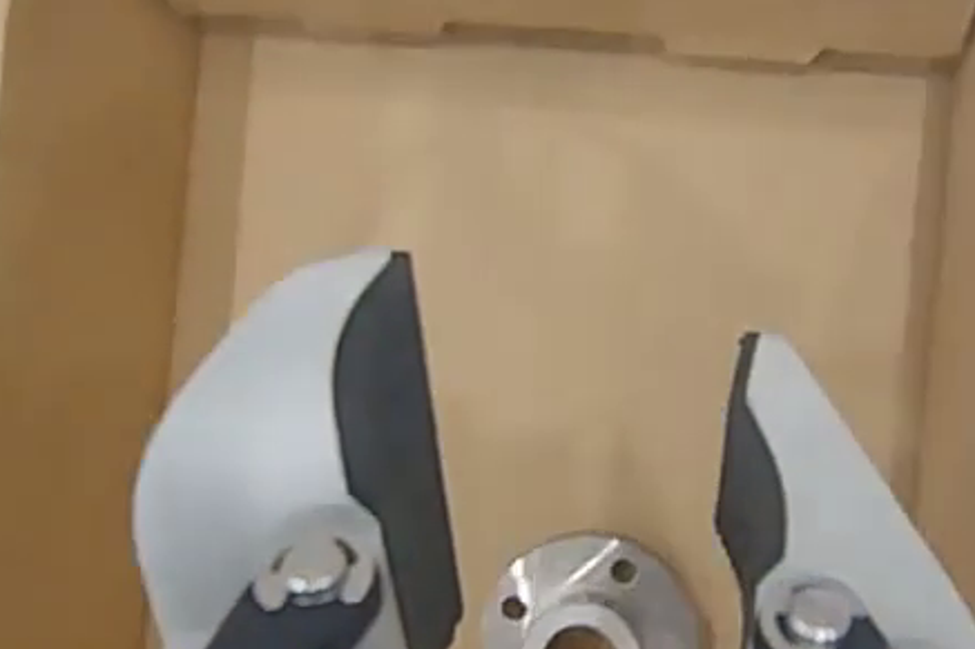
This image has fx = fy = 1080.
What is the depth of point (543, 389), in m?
0.273
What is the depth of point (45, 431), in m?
0.243
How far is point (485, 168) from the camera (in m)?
0.275
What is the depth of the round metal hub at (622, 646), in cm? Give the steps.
Physical size ≈ 5.5 cm
Opposite edges: (483, 646), (703, 646)
Apparent size = 703 − 483 = 220 px
Distance = focal length × physical size / apparent size = 1080 × 5.5 / 220 = 27.0 cm
